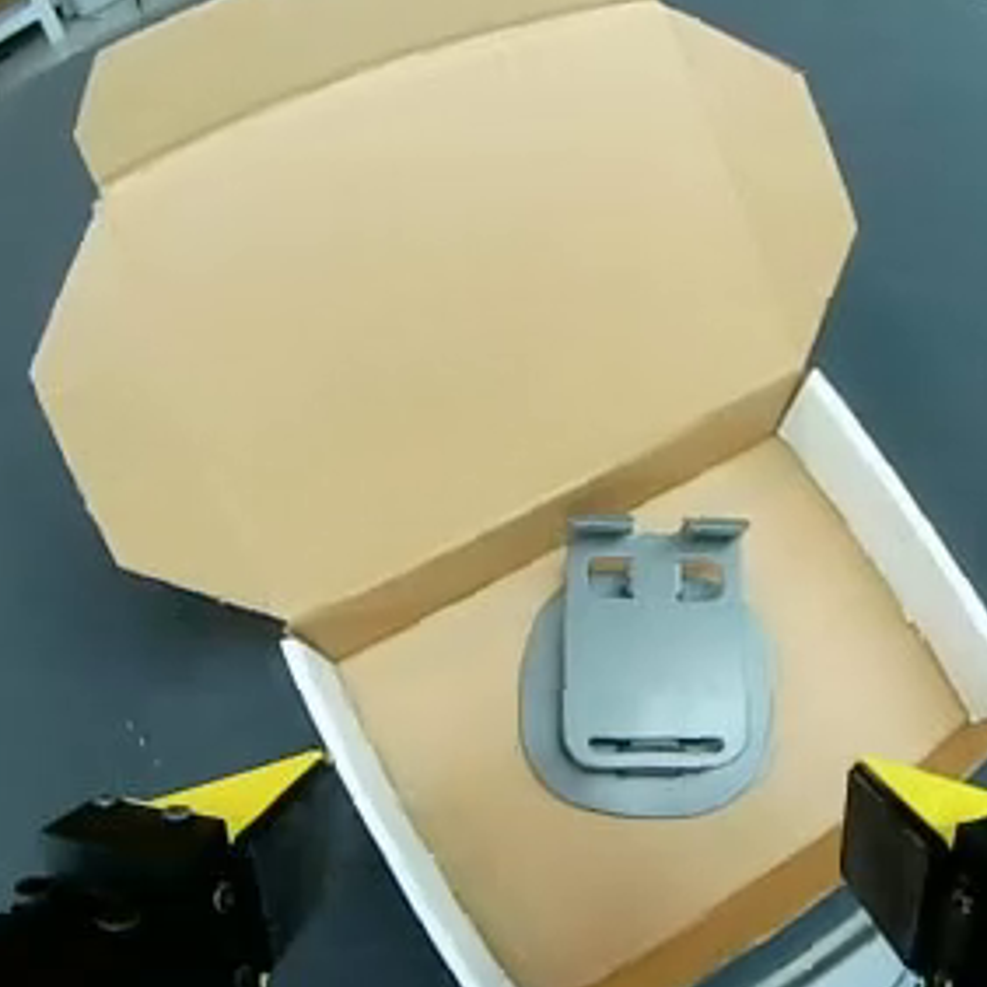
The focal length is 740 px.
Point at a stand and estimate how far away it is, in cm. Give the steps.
Pixel: (652, 684)
Endpoints: (645, 530), (645, 817)
Size in the image = 817 - 530 = 287 px
Real size ≈ 9.3 cm
Depth = focal length × real size / size in the image = 740 × 9.3 / 287 = 24.0 cm
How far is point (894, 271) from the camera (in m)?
0.316
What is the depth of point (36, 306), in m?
0.289
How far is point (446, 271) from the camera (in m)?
0.210
